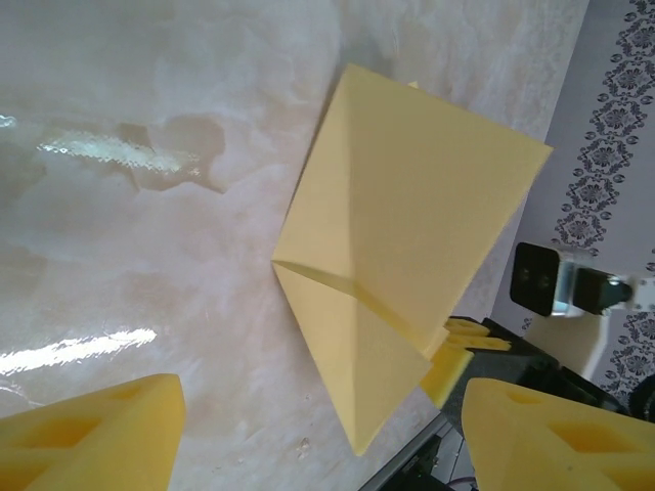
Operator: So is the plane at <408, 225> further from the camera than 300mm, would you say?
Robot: No.
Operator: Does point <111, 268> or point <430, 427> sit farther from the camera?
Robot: Point <430, 427>.
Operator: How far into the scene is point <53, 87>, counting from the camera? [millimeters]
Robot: ~104mm.
